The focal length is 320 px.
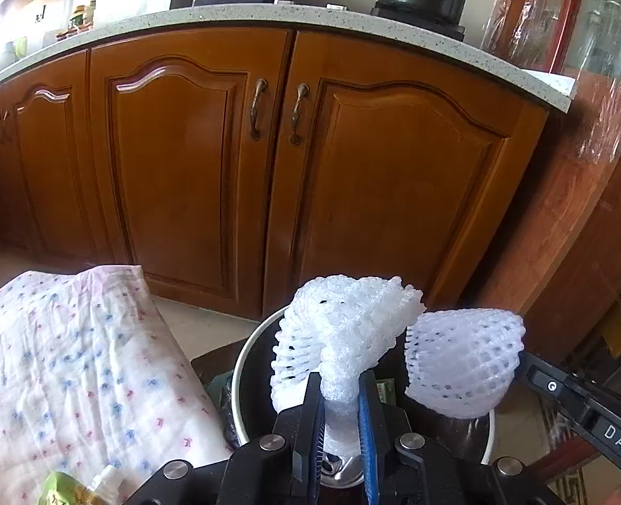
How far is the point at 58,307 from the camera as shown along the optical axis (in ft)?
0.863

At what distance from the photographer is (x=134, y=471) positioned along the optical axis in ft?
0.532

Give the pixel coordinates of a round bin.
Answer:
(259, 329)

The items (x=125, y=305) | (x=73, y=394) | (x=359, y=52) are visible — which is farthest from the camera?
(x=359, y=52)

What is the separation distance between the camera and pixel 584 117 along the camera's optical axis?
18.68 inches

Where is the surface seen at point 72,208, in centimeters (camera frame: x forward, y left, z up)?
(71.9, 65.6, 14.6)

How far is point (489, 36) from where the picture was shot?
0.784 meters

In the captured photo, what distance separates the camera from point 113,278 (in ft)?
1.041

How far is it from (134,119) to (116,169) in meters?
0.136

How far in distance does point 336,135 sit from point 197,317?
2.093 feet

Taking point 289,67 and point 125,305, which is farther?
point 289,67

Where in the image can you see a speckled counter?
[232, 18]

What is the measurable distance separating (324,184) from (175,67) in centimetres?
37.3

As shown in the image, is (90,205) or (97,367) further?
(90,205)

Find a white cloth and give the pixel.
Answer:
(53, 359)

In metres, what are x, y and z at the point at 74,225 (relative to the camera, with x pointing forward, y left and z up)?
(0.755, 0.676, 0.102)

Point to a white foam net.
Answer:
[341,334]

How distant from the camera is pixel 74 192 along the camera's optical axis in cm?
68.9

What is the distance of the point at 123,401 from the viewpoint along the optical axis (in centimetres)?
20.7

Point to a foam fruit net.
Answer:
(464, 359)

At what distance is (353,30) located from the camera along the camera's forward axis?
1.401ft

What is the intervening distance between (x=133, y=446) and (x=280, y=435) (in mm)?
181
